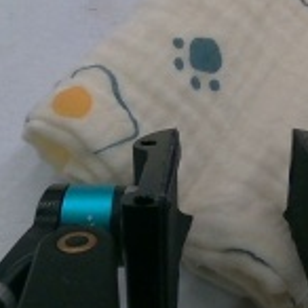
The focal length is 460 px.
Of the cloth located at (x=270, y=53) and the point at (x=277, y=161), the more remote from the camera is the cloth located at (x=270, y=53).
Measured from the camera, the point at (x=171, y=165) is 85 mm away.
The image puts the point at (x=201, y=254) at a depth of 95 mm.
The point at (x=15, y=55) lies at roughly 151 mm from the camera.
